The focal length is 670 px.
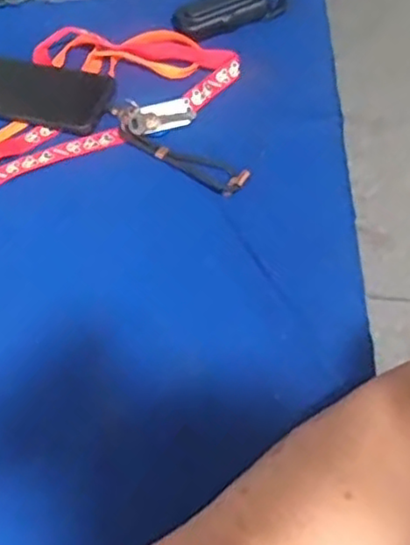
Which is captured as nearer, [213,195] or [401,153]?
[213,195]

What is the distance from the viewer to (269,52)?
0.700m

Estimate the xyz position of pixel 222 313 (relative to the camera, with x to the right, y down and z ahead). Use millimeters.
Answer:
(14, 30, 541)

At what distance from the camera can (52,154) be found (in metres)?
0.626

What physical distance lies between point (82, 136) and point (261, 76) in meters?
0.200

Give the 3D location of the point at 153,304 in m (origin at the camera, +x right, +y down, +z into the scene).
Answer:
(-0.041, 0.024, 0.544)

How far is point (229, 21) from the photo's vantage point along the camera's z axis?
28.23 inches

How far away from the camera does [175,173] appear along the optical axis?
0.613 metres

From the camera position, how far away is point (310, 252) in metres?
0.576

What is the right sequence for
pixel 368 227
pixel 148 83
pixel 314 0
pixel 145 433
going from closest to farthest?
pixel 145 433, pixel 148 83, pixel 314 0, pixel 368 227

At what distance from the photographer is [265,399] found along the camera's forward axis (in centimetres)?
50.7

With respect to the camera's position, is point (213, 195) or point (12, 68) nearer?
point (213, 195)

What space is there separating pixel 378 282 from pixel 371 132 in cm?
39.7

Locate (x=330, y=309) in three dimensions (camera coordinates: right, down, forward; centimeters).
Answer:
(9.9, 2.7, 54.4)

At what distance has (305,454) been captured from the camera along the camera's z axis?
422mm

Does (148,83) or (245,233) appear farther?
(148,83)

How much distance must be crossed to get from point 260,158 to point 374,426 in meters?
0.289

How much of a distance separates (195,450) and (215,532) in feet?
0.302

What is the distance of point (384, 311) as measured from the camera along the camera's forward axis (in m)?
1.432

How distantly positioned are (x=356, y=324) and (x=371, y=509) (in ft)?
0.534

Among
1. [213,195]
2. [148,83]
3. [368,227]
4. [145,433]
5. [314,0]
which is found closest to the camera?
[145,433]

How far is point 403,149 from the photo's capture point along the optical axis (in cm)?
160.4

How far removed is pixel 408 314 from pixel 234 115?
0.890 metres
